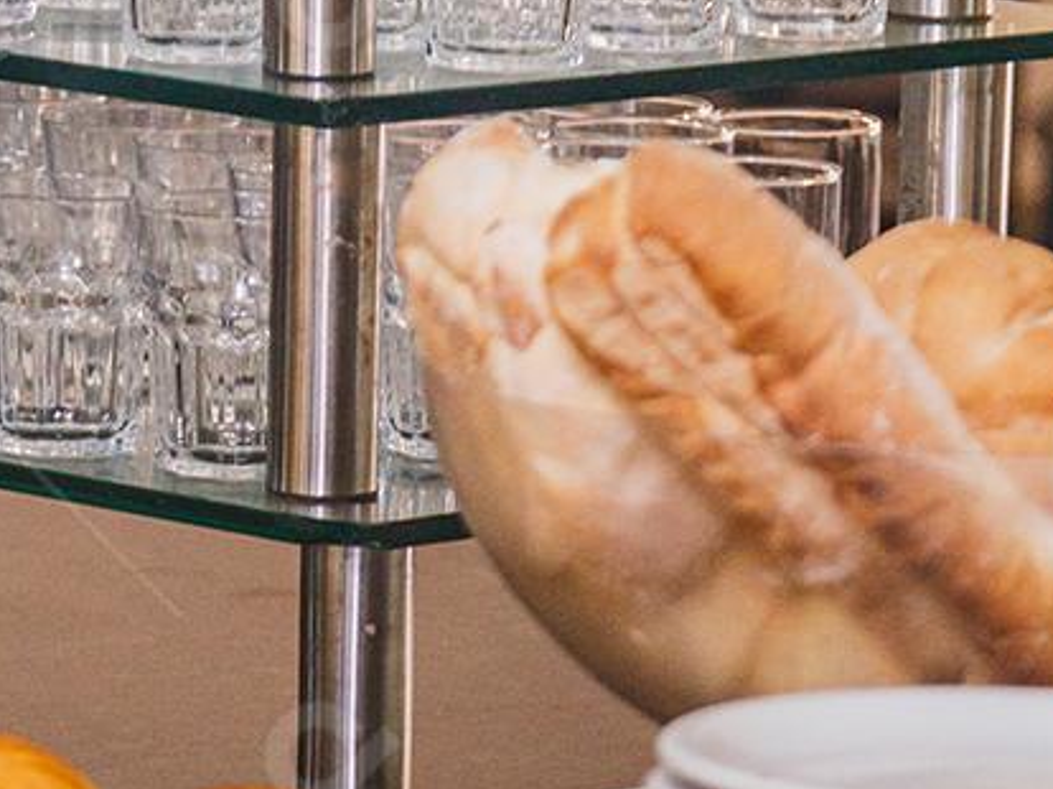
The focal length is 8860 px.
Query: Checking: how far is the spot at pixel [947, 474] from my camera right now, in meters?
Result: 2.351 m
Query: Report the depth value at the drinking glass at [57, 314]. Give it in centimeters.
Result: 293.9 cm
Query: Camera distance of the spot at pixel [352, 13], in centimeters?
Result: 278.7 cm
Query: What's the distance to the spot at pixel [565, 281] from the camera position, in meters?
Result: 2.378 m
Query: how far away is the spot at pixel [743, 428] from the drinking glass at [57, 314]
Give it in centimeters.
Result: 60.9 cm
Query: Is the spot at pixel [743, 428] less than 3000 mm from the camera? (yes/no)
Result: Yes
